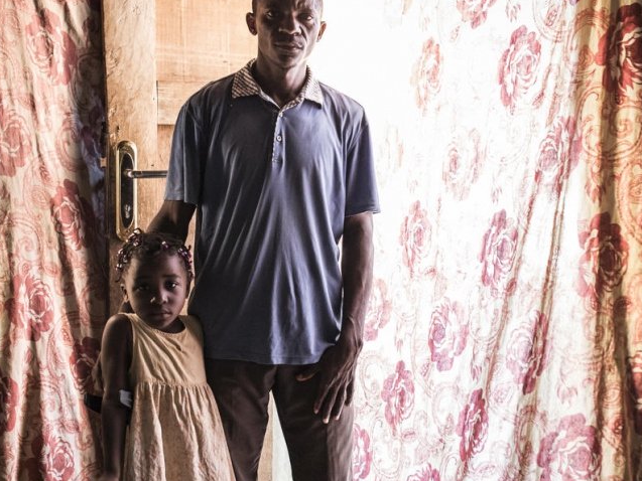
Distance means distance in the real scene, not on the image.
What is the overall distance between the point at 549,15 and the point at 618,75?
24 centimetres

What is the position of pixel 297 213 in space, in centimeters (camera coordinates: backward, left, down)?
(-165, 5, -6)

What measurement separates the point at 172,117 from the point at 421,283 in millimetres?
889

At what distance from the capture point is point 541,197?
201 centimetres

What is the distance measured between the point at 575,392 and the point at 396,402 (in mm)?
542

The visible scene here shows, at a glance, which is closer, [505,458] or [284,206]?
[284,206]

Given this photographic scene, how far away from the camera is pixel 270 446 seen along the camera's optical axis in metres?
2.47

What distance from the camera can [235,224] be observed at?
5.41 feet

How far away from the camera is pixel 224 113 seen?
166cm

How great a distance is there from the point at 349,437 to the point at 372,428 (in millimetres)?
637

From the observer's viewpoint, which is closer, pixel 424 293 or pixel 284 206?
pixel 284 206

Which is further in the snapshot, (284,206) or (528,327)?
(528,327)

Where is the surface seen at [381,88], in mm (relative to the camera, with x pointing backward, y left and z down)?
(-2301, -182, -460)

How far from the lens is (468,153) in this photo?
213 centimetres

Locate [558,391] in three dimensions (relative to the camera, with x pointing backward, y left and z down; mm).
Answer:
(-2011, -619, 395)

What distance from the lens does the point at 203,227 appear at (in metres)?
1.72

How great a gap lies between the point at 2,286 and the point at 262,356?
2.94ft

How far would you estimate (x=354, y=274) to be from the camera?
1.71 m

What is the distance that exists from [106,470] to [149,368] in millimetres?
207

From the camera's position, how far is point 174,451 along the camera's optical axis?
150 centimetres

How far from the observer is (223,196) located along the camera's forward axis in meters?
1.67
